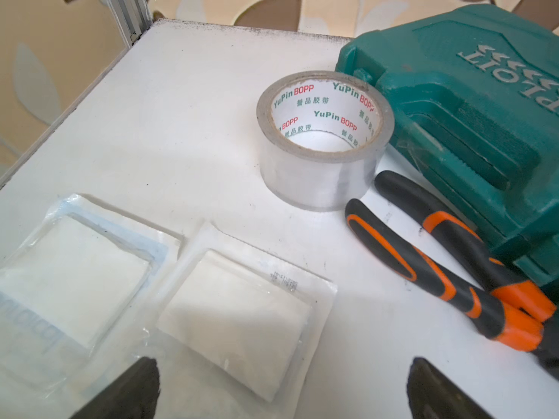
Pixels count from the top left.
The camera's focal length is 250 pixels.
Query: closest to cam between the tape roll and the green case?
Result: the green case
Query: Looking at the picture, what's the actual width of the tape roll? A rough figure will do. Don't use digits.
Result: eighty millimetres
